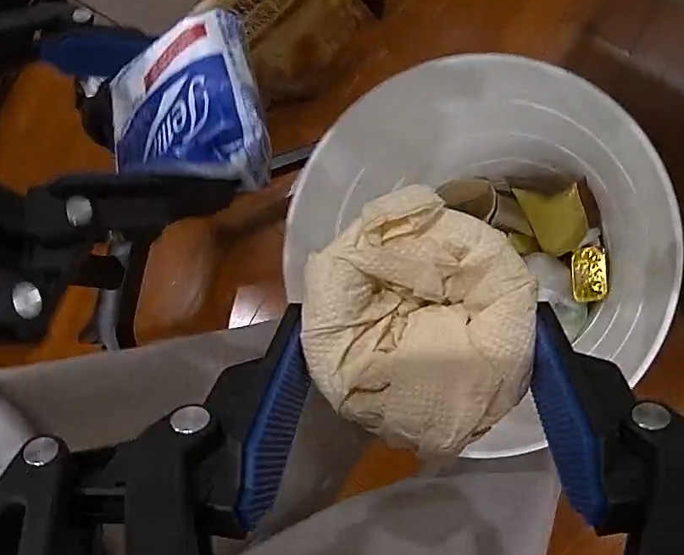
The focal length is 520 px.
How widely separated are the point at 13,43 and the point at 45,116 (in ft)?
5.178

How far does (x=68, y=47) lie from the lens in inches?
5.77

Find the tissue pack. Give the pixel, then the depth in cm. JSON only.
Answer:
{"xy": [189, 108], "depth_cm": 13.5}

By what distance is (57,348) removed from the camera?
1.258 metres

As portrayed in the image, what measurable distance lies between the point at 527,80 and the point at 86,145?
1.297 m

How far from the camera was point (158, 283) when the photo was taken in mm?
1122

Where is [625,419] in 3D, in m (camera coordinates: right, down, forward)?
(0.044, 0.024, 0.073)

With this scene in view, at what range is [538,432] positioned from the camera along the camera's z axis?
12.71 inches

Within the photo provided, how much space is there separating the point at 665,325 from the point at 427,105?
239 millimetres

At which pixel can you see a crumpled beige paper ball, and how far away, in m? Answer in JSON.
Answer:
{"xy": [418, 328], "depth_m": 0.105}

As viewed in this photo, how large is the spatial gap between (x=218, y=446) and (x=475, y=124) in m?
0.389

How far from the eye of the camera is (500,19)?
0.815 metres

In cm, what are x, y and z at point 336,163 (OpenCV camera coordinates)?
(-0.5, -8.8, 39.6)

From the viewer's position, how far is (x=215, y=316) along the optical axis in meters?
1.050

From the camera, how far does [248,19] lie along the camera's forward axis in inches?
28.15

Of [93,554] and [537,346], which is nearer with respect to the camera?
[93,554]

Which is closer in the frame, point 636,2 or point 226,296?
point 636,2

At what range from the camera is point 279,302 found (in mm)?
983

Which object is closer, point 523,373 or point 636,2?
point 523,373
